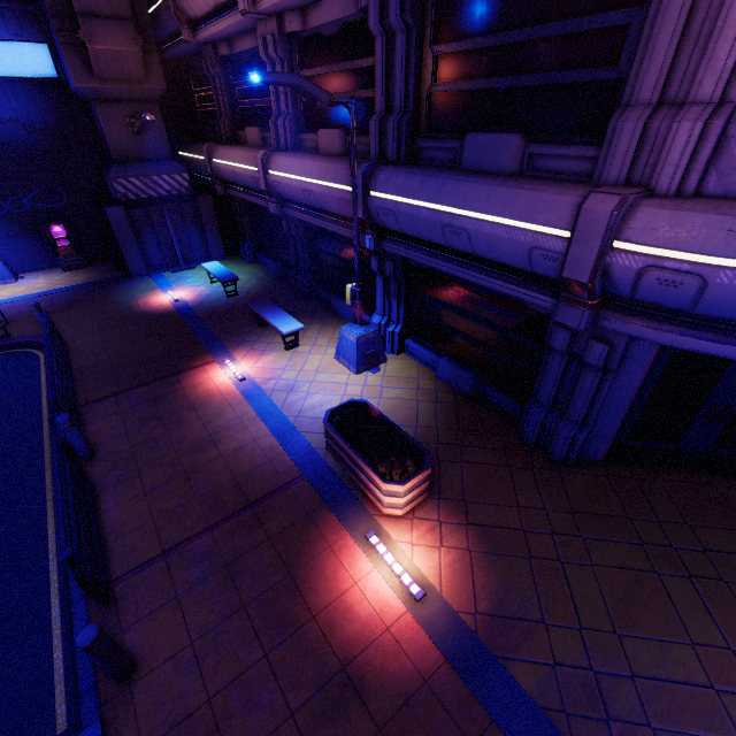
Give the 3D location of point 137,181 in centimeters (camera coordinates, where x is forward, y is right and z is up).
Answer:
(1470, -921, 747)

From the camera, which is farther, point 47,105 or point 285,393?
point 47,105

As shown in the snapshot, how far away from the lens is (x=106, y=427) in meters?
8.05

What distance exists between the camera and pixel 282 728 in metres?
4.05

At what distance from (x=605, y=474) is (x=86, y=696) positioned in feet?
27.2

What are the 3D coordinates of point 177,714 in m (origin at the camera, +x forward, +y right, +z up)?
(4.15, -2.15, -3.91)

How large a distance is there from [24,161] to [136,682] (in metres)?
19.4

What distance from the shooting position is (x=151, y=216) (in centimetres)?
1507

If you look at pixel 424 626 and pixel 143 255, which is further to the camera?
pixel 143 255

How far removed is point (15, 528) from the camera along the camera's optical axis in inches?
248

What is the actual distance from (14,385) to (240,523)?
27.3 ft

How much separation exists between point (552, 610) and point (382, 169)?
7933 mm

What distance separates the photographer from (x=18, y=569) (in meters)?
5.71

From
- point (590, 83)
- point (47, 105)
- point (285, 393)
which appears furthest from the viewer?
point (47, 105)

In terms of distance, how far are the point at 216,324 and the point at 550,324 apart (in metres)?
9.86

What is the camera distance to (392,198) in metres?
7.18

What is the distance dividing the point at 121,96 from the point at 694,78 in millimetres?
17125

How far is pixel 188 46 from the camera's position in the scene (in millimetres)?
13359

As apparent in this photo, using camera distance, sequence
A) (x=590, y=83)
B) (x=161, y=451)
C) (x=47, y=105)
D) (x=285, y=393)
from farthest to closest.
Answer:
1. (x=47, y=105)
2. (x=285, y=393)
3. (x=161, y=451)
4. (x=590, y=83)

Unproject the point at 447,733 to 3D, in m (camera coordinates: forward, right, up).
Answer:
(4.00, 0.87, -3.97)

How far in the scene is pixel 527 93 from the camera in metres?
5.76

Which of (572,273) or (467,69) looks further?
(467,69)

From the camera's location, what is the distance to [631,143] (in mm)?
4488
